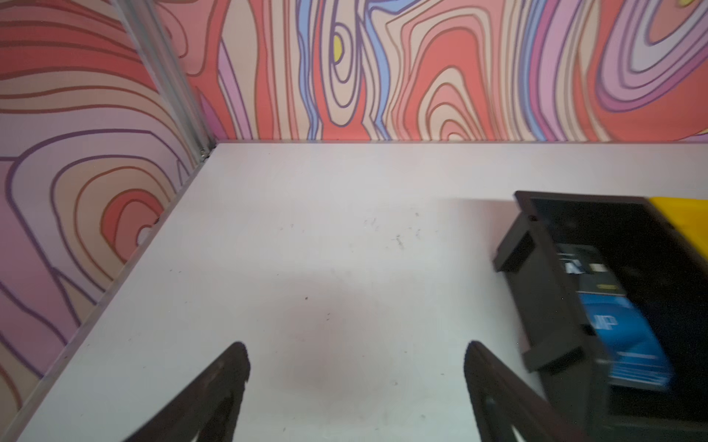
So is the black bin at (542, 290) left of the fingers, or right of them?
right
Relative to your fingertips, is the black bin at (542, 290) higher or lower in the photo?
higher
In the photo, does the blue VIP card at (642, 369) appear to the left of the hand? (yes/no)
no
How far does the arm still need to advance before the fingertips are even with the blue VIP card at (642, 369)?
5.9 cm
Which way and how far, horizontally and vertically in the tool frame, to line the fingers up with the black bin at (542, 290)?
right: 15.5 cm; down: 5.3 cm
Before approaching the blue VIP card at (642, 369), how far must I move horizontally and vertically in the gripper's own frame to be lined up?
right: 22.7 cm; down: 9.9 cm
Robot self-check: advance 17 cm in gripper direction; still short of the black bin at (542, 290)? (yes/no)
no
